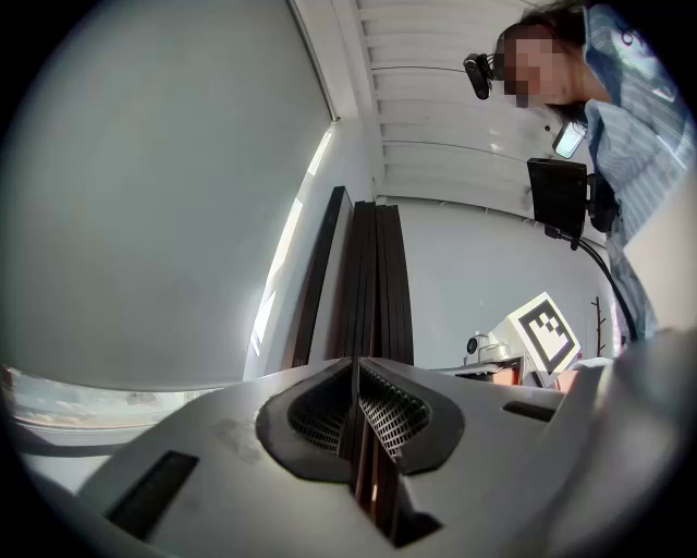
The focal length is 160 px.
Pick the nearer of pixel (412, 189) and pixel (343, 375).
Pixel (343, 375).
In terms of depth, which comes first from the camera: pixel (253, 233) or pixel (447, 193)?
Pixel (253, 233).
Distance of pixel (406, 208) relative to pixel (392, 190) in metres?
About 0.31 meters.
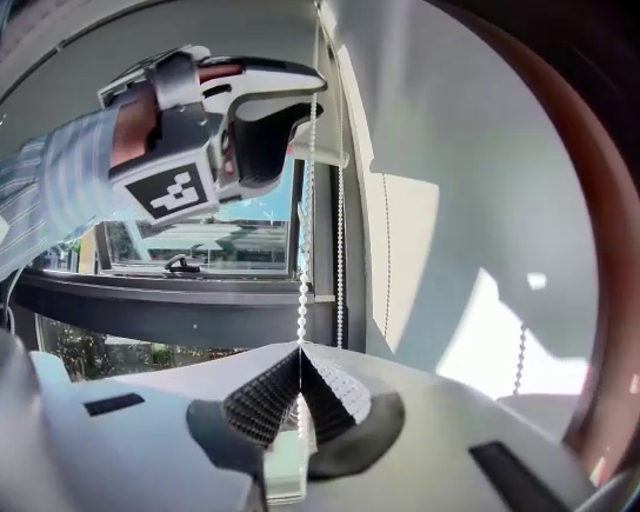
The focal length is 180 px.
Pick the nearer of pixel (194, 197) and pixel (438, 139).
Pixel (194, 197).
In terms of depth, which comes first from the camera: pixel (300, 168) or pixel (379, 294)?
Pixel (379, 294).
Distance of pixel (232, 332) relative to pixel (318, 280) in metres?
About 0.15 meters.
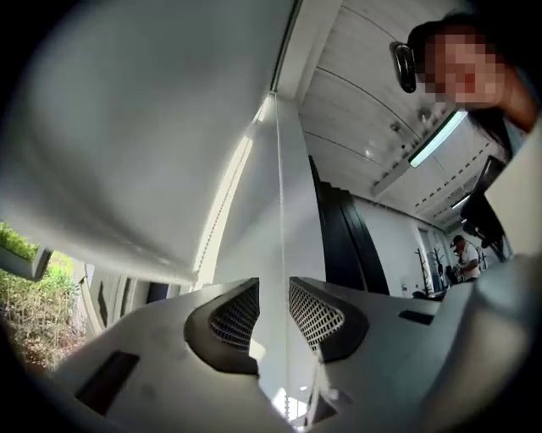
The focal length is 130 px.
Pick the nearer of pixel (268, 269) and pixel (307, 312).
Pixel (307, 312).
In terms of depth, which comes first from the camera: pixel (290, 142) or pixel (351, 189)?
Pixel (290, 142).
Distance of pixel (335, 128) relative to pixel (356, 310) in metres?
About 1.89 meters.
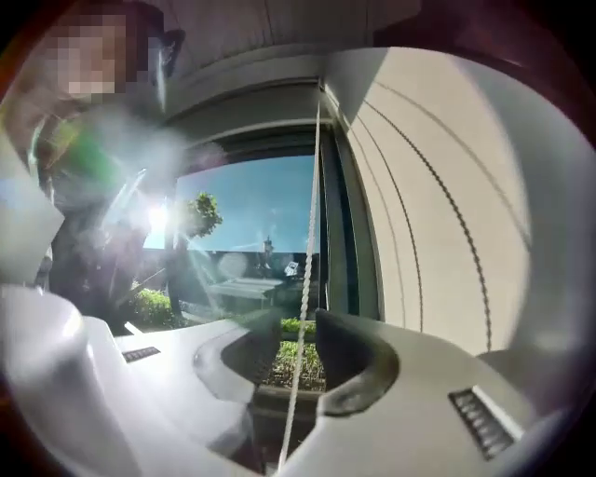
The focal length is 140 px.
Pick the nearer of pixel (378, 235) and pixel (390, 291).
Pixel (390, 291).
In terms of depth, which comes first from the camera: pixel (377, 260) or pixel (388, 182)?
Pixel (388, 182).
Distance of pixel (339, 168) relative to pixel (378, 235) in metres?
About 0.23 meters.
